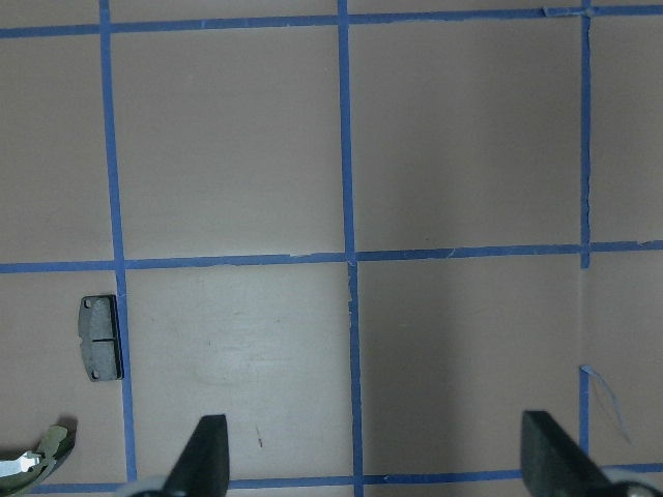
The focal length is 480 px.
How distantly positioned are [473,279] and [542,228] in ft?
0.287

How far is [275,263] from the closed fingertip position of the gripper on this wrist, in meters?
0.349

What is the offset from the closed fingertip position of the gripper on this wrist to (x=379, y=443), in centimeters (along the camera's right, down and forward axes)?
(3.6, 14.8, 35.1)

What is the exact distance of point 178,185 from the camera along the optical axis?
49.2 cm

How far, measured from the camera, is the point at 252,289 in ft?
1.640

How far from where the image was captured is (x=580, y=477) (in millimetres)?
110

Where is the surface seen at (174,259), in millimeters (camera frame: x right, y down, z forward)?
(-165, 9, 497)

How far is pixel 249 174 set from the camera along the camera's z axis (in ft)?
1.614

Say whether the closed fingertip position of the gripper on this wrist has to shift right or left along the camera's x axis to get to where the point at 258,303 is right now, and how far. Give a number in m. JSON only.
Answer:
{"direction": "left", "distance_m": 0.091}

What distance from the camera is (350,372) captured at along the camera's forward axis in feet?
1.660

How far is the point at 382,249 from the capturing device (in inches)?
19.59

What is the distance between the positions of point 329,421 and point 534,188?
0.323 m

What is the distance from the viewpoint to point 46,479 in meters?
0.511

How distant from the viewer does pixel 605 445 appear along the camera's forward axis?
20.14 inches

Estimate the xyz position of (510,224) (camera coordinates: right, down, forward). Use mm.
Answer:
(182, -27, 496)

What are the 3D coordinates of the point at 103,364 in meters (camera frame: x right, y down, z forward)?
(-0.239, 0.118, 0.496)

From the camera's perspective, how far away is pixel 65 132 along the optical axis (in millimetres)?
488

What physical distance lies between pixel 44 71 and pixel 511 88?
0.473m

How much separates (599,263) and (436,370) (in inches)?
7.95

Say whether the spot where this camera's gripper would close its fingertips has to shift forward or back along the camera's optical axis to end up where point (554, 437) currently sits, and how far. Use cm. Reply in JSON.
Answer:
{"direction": "back", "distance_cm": 3.4}

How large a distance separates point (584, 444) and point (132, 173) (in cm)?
55.4

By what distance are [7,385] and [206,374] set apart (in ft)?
0.692
